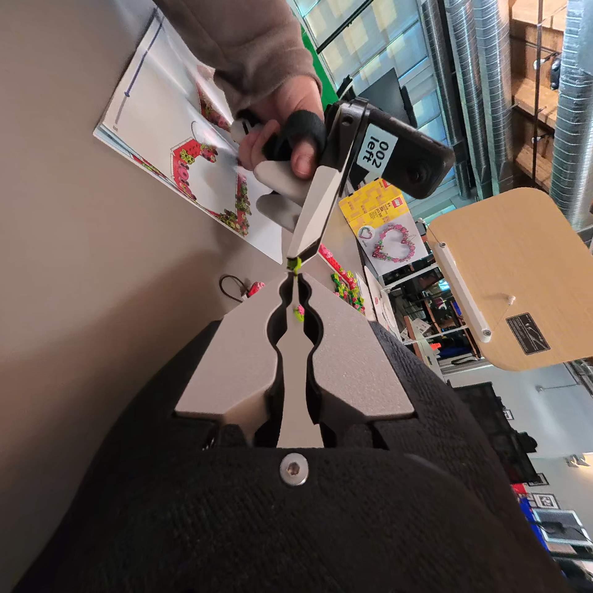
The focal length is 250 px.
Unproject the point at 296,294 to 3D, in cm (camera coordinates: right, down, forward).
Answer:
(0.0, -0.2, 25.9)

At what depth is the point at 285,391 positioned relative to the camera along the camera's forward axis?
0.193 meters

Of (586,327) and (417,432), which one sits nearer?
(417,432)

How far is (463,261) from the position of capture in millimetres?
512

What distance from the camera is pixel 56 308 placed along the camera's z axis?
9.8 centimetres

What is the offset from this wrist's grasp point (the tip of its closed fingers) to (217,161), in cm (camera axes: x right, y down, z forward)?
(-7.3, -11.2, 7.7)

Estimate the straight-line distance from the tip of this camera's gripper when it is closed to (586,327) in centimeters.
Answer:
57.3

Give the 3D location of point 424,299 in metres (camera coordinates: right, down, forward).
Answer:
(2.164, 0.044, 4.195)

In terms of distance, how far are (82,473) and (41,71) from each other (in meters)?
0.193

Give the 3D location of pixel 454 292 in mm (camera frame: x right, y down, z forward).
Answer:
(318, -7, 500)

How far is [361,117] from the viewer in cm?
17.6

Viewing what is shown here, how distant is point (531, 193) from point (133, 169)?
2.271 feet

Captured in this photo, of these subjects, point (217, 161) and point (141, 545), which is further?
point (217, 161)

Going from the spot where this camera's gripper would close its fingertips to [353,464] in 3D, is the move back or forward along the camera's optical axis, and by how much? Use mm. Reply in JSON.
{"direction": "back", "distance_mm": 103}

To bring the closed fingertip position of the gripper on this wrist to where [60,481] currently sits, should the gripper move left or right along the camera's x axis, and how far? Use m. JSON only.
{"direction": "left", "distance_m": 0.078}

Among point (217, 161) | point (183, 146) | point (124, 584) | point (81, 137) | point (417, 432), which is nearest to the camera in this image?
point (124, 584)

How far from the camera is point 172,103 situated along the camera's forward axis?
208 millimetres

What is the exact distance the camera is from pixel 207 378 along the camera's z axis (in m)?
0.074

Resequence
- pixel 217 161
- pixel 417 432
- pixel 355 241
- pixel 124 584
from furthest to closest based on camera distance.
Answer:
pixel 355 241, pixel 217 161, pixel 417 432, pixel 124 584

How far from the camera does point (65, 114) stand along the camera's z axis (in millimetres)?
131

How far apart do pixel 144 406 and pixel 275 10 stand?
286mm

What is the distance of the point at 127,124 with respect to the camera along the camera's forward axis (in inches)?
6.31

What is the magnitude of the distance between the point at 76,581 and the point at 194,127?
272mm

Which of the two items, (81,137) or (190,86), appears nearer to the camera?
(81,137)

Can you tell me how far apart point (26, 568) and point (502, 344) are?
23.43 inches

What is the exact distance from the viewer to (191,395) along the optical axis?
0.226 feet

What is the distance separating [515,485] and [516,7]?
6029 millimetres
